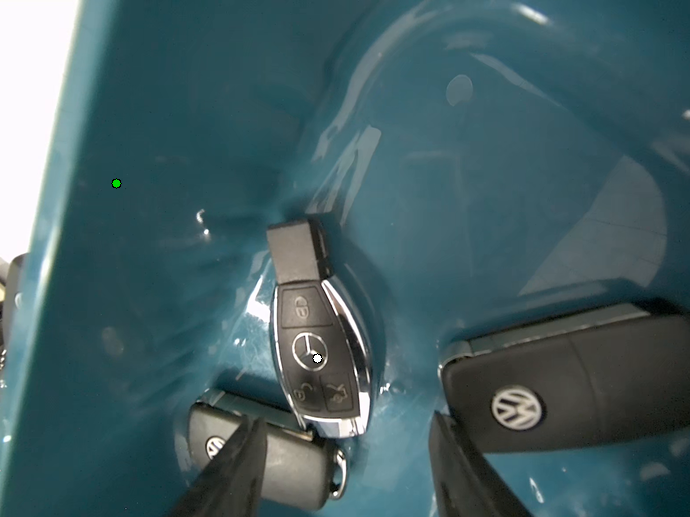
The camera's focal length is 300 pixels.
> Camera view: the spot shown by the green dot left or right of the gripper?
Left.
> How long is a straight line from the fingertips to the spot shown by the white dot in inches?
0.9 inches.
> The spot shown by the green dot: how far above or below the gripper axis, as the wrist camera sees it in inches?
Up: 3.0 inches.
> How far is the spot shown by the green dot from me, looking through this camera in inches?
2.2 inches.
